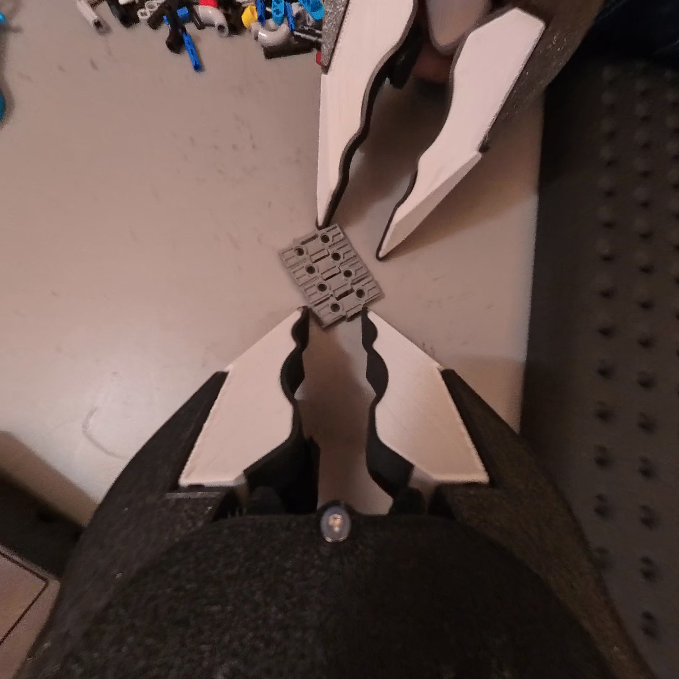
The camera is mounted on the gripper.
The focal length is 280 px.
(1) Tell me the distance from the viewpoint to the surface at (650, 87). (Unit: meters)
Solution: 0.19 meters
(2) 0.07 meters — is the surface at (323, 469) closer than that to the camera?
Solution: nope
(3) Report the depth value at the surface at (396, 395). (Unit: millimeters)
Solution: 84 millimeters
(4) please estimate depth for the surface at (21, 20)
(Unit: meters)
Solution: 0.17 meters
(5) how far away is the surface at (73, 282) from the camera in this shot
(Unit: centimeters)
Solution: 15 centimeters
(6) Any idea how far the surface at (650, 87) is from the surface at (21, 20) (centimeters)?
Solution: 40 centimeters
